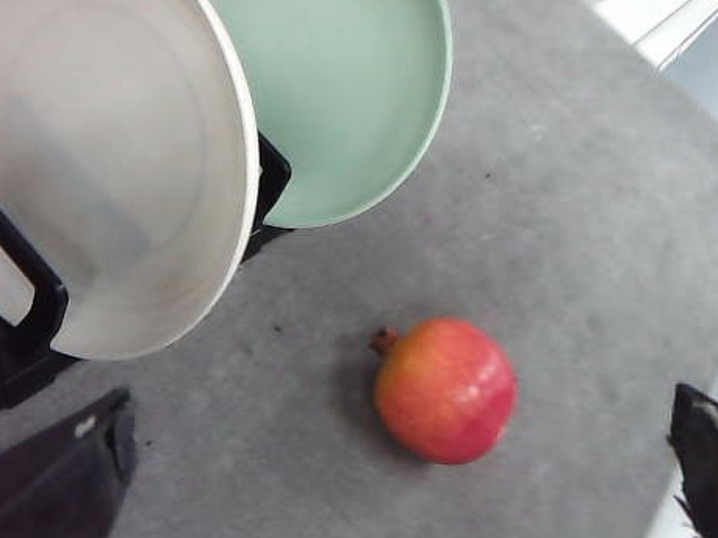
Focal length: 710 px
Camera-to-surface at x=473, y=426 range? Answer in a sentence.
Answer:
The camera sees the surface at x=473, y=426 at a depth of 38.6 centimetres.
Find the distance between the surface at x=72, y=83 and the camera. Tell me briefly.
Answer:
The surface at x=72, y=83 is at a depth of 35.0 centimetres.
Let me know the depth of the surface at x=221, y=494. Answer in a sentence.
Answer:
The surface at x=221, y=494 appears at a camera distance of 37.3 centimetres.
What's the range from the camera to the surface at x=637, y=269? Answer in a sentence.
Answer:
Relative to the camera, the surface at x=637, y=269 sits at a depth of 60.7 centimetres.
How far would I have to move to get from the surface at x=473, y=426 to the surface at x=637, y=269 in a straight line? Answer in a sentence.
Answer:
The segment joining the surface at x=473, y=426 and the surface at x=637, y=269 has a length of 29.8 centimetres.
Work out how far the surface at x=39, y=125 is from the camera's viewpoint. Answer in a sentence.
Answer:
Relative to the camera, the surface at x=39, y=125 sits at a depth of 36.4 centimetres.
how much deeper in the frame is the surface at x=509, y=146 than the surface at x=516, y=421
Answer in a sentence.
Answer:
The extra depth of the surface at x=509, y=146 over the surface at x=516, y=421 is 15.7 centimetres.
Between the surface at x=39, y=125 and the surface at x=221, y=494, what's the distance? Answer in a sentence.
Answer:
The segment joining the surface at x=39, y=125 and the surface at x=221, y=494 has a length of 20.7 centimetres.
